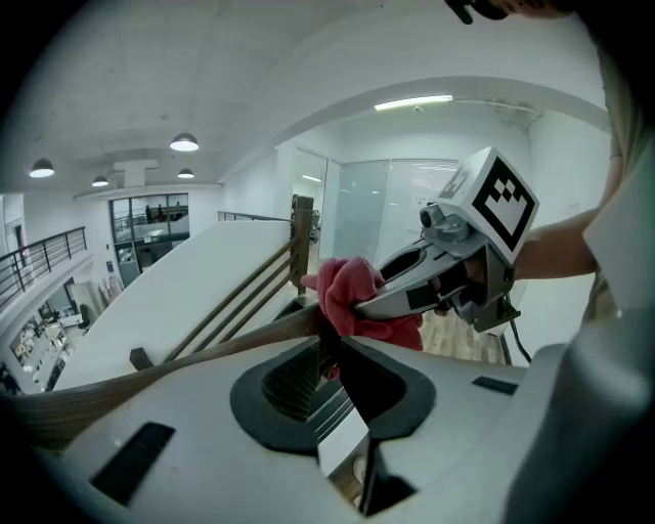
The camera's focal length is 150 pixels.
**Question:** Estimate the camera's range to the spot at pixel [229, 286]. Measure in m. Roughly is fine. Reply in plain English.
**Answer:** About 1.5 metres from the camera.

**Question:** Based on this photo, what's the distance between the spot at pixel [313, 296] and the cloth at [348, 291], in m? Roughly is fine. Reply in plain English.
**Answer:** They're about 2.2 metres apart.

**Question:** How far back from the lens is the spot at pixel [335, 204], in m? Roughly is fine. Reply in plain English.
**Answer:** It's roughly 3.8 metres from the lens.

